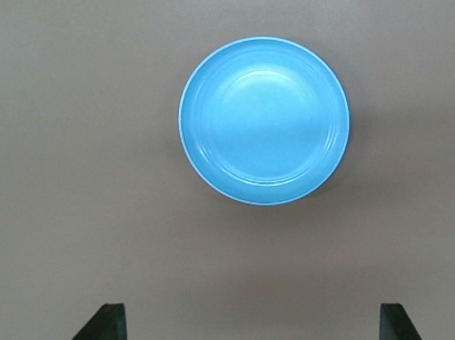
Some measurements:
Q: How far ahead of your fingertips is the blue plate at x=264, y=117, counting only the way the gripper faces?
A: 355 mm.
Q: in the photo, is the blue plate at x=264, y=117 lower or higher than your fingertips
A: Higher.
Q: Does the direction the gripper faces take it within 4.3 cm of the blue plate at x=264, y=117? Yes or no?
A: No.
